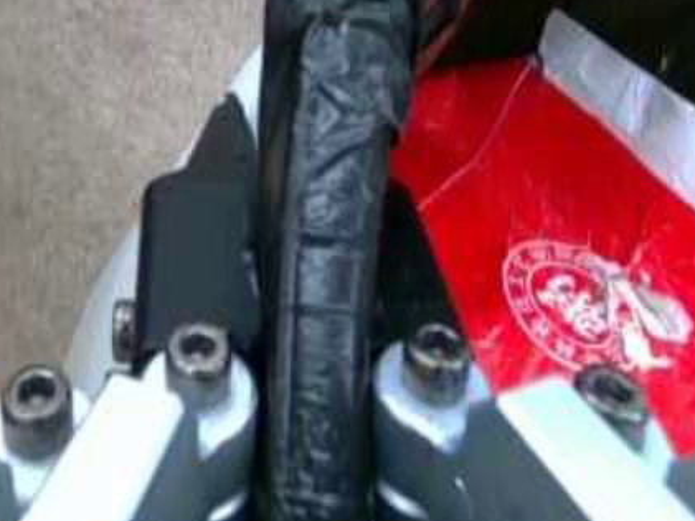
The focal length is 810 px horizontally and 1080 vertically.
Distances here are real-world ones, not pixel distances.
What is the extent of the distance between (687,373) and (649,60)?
65 millimetres

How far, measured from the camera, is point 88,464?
0.077m

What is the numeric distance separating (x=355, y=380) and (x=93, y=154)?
0.459 m

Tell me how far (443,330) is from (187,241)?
0.034 metres

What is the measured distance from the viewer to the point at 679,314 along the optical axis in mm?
219

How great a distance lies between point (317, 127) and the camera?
0.340 ft

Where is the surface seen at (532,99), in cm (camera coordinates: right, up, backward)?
(5.0, 3.4, -23.5)

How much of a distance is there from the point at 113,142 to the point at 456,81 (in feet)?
1.137

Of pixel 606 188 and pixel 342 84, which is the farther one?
pixel 606 188

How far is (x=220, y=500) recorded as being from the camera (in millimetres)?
92

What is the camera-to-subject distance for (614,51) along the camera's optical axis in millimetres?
225

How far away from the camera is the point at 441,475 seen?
0.311 ft

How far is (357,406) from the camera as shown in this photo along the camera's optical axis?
0.314 ft

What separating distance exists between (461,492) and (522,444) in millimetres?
12

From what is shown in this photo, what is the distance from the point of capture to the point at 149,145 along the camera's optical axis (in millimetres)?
542

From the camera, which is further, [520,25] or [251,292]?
[520,25]

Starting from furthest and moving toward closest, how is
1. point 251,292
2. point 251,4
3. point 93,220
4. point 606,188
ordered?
1. point 251,4
2. point 93,220
3. point 606,188
4. point 251,292

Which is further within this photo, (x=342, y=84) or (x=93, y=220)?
(x=93, y=220)

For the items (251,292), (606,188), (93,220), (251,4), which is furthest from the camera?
(251,4)

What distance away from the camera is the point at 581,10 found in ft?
0.747

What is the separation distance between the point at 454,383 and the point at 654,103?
0.144 metres

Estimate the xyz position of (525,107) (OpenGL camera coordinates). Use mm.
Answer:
(48, 32, -235)

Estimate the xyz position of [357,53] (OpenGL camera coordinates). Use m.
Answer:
(0.001, 0.021, -0.108)
